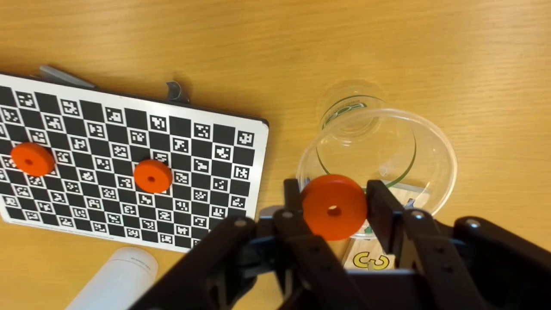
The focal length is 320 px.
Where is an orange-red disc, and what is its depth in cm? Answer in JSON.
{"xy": [334, 194], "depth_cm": 15.9}
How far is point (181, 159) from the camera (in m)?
0.308
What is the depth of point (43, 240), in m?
0.410
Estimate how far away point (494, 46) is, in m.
0.252
